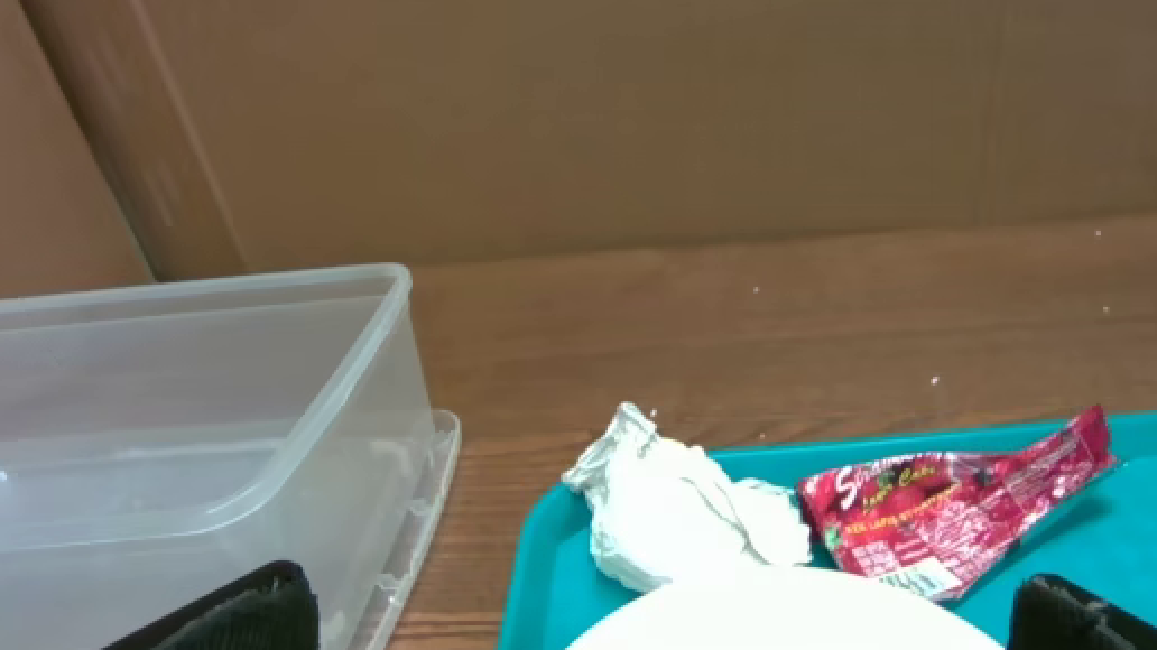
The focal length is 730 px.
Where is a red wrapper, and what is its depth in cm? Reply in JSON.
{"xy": [920, 518], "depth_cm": 30.7}
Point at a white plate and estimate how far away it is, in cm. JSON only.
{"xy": [821, 646], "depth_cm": 25.5}
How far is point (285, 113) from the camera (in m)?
0.59
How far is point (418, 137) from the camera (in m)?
0.59
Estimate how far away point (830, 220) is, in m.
0.60
